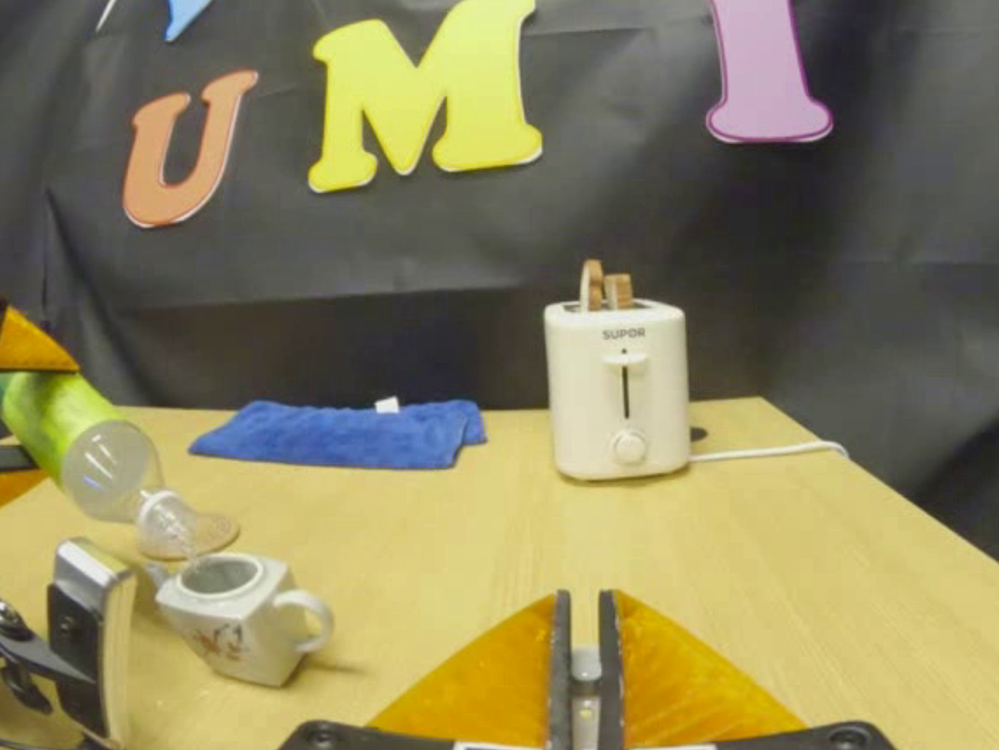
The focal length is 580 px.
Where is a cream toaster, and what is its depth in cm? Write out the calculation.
Position in the image: (617, 388)
Endpoints: (548, 375), (688, 364)
Apparent span = √((688 − 548)² + (375 − 364)²) = 140 px
Real span ≈ 12.4 cm
Distance from the camera = focal length × real span ÷ apparent span = 580 × 12.4 ÷ 140 = 51.4 cm
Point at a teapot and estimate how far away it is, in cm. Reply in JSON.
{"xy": [239, 612], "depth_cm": 19.9}
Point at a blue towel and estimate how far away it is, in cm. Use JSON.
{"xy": [340, 431], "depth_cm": 66.1}
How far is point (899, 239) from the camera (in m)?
0.65
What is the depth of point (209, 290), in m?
0.82
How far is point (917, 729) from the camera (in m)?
0.17
